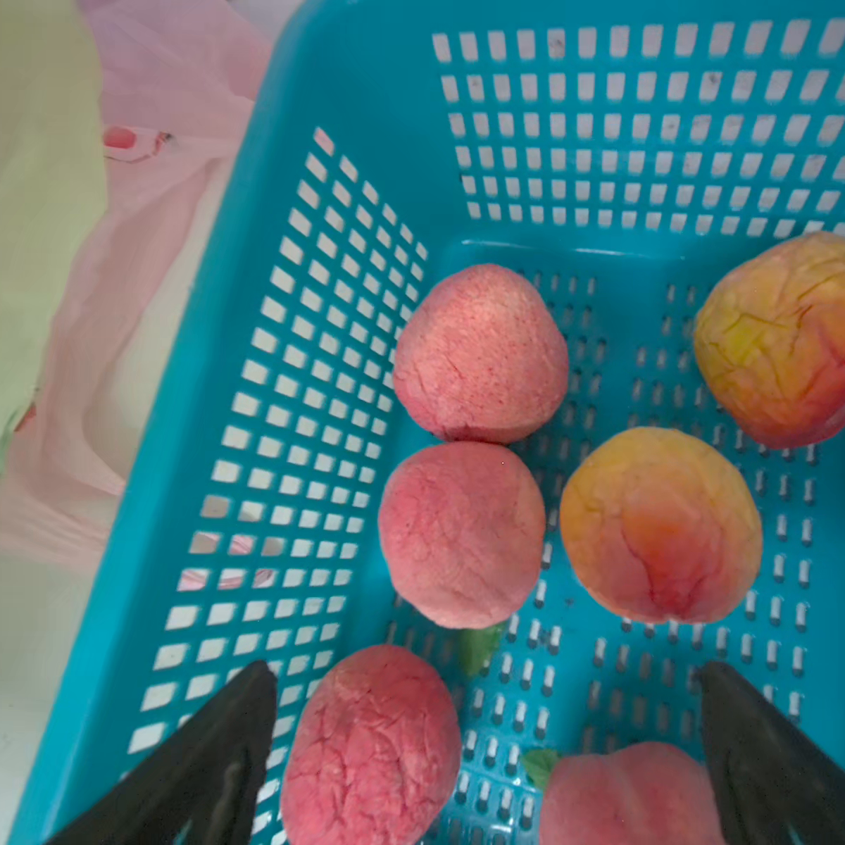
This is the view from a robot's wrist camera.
I want to know the distance between the gripper fingertips and the orange peach at [659, 523]. Measure in mm.

That's about 73 mm.

Say whether the pink peach at [370, 747] is less than 120 mm from the pincer tips.

yep

In which direction and by how much should the end effector translate sideways to align with the blue basket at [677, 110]? Measure in mm.

About 71 mm right, I think.

Robot self-check: advance 300 mm in gripper direction; still short of the blue basket?

nope

To line the tool tip up with the blue basket, do you move up or down in the image?

I'd say up.

